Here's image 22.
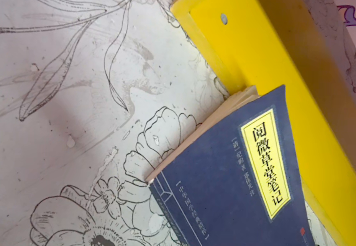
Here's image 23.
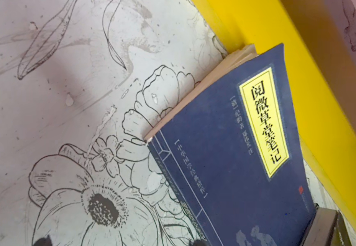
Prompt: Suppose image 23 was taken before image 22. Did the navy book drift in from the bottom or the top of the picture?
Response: the top

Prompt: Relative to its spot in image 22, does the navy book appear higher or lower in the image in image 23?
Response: higher

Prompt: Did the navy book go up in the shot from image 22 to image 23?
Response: yes

